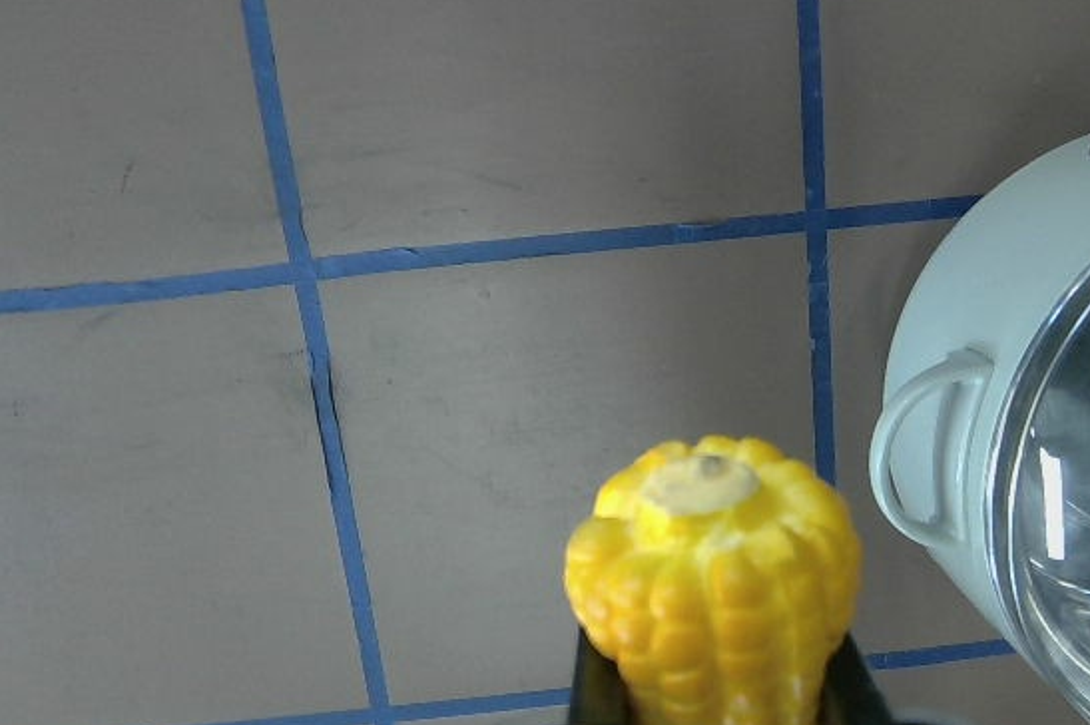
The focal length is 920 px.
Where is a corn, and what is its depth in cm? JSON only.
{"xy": [710, 574], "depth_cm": 12.7}
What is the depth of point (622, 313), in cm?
44.0
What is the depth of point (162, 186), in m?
0.416
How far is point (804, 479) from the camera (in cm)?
14.4
